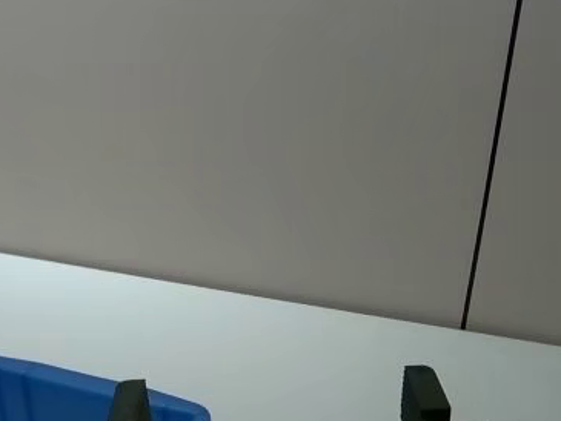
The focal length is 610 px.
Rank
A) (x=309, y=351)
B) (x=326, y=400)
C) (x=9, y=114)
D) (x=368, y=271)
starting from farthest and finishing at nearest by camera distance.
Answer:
1. (x=9, y=114)
2. (x=368, y=271)
3. (x=309, y=351)
4. (x=326, y=400)

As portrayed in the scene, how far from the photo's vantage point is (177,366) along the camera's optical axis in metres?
0.498

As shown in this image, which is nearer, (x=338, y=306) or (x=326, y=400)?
(x=326, y=400)

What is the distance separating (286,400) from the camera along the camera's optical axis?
0.464 m

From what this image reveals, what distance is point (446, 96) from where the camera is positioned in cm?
50.8

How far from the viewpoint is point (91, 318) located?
56.0 cm

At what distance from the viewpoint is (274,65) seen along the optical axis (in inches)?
21.25

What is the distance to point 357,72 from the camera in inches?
20.54

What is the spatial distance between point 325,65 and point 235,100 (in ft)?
0.292

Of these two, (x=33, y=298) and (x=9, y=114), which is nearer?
(x=33, y=298)

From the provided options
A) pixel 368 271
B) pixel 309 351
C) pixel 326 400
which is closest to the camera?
pixel 326 400

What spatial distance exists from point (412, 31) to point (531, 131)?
125mm

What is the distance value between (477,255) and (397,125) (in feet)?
0.455

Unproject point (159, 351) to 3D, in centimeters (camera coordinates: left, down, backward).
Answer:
(10.5, 12.2, -51.8)

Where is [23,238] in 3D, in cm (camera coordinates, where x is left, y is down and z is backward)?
(29.4, 3.3, -68.1)

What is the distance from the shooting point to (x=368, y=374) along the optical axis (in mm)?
499

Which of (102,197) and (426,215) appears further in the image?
(102,197)

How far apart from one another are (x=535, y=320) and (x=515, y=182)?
133 millimetres

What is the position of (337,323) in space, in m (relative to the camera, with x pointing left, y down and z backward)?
(-0.053, 0.106, -0.567)

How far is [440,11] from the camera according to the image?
0.489 meters

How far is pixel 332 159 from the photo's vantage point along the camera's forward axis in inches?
21.74

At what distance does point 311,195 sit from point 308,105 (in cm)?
8.4

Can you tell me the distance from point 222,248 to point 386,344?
0.191m
